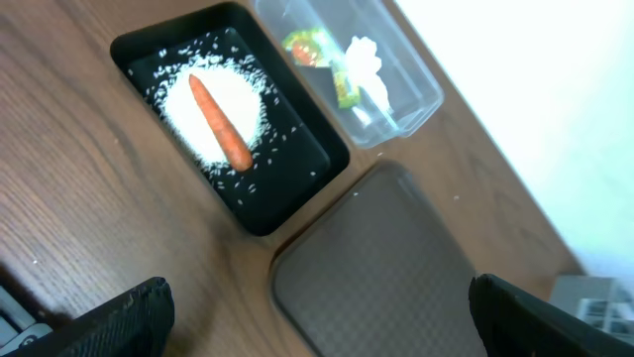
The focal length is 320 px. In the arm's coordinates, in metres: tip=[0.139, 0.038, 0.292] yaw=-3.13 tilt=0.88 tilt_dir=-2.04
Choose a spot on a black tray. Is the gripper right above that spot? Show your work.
Black tray: pixel (309, 158)
Going straight down, the gripper lands at: (179, 279)
Gap right in the picture ≈ 0.152 m
Gap up in the picture ≈ 0.167 m
Picture right, in the arm's axes = (cos(yaw), sin(yaw)) = (cos(-3.13), sin(-3.13)) = (-1.000, -0.012)
Picture up, in the arm's axes = (-sin(yaw), cos(yaw)) = (0.012, -1.000)
Move = gap right · picture right + gap up · picture up = 0.152 · (-1.000, -0.012) + 0.167 · (0.012, -1.000) = (-0.150, -0.169) m
New position = tip + move = (0.139, 0.038) + (-0.150, -0.169) = (-0.011, -0.131) m
Distance to move = √((-0.150)² + (-0.169)²) = 0.226 m
Lined up (within 0.02 m)? 0.226 ≥ 0.02, so no
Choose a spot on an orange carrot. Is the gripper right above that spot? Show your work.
Orange carrot: pixel (234, 148)
Going straight down, the gripper lands at: (179, 279)
Gap right in the picture ≈ 0.038 m
Gap up in the picture ≈ 0.151 m
Picture right, in the arm's axes = (cos(yaw), sin(yaw)) = (cos(-3.13), sin(-3.13)) = (-1.000, -0.012)
Picture up, in the arm's axes = (-sin(yaw), cos(yaw)) = (0.012, -1.000)
Move = gap right · picture right + gap up · picture up = 0.038 · (-1.000, -0.012) + 0.151 · (0.012, -1.000) = (-0.036, -0.151) m
New position = tip + move = (0.139, 0.038) + (-0.036, -0.151) = (0.103, -0.113) m
Distance to move = √((-0.036)² + (-0.151)²) = 0.155 m
Lined up (within 0.02 m)? 0.155 ≥ 0.02, so no
